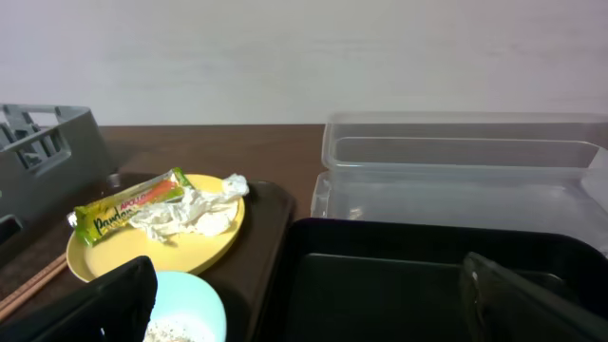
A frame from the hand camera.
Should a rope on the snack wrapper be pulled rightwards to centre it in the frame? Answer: Yes.
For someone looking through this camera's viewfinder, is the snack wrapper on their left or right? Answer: Left.
